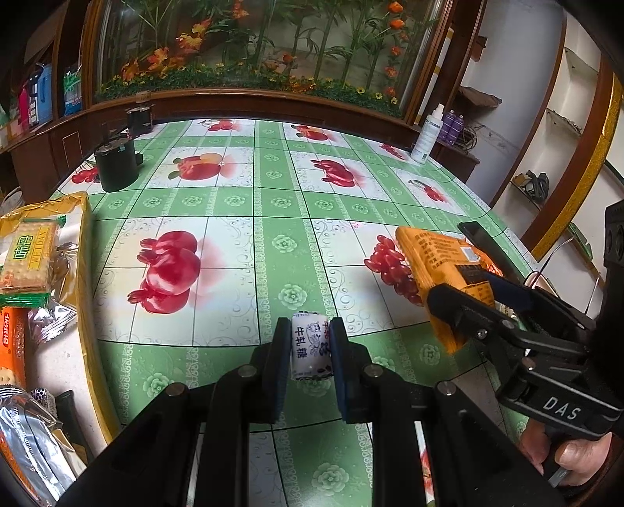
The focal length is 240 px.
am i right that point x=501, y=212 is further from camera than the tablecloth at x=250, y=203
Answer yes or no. yes
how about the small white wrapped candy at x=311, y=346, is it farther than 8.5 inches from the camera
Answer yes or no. no
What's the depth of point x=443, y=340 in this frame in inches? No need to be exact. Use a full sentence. The camera's distance to point x=443, y=340 comes out to 5 inches.
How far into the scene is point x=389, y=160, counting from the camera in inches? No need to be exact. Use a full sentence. From the look of it, point x=389, y=160 is 19 inches from the camera.
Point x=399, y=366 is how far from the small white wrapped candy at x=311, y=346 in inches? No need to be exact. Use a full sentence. Measured point to point, the small white wrapped candy at x=311, y=346 and point x=399, y=366 are 4 inches apart.
